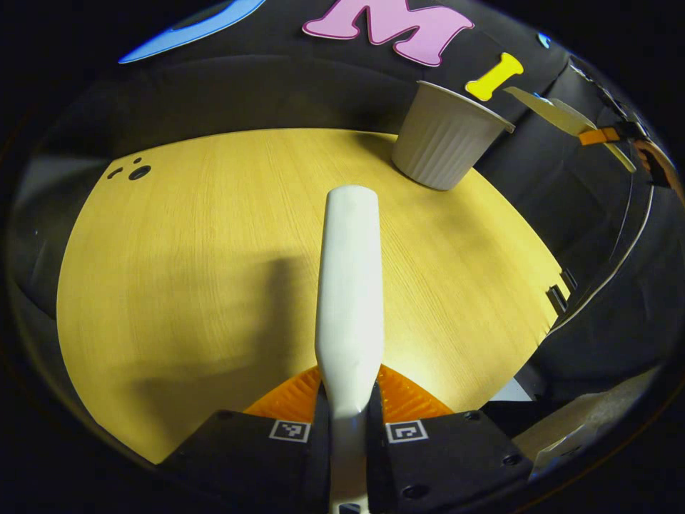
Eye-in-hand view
In this picture, how far from the camera is the pale wooden desktop at 189,271? -> 24.0 centimetres
distance from camera to the white ribbed garbage bin at 444,137? -> 35.9 centimetres
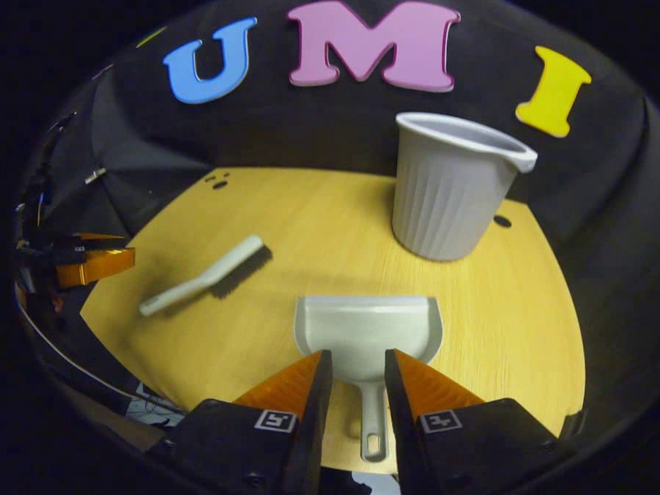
In this picture, how far from the camera is the garbage bin at 447,190? -> 27.5 centimetres
distance from camera to pixel 540,158? -> 36.4 centimetres
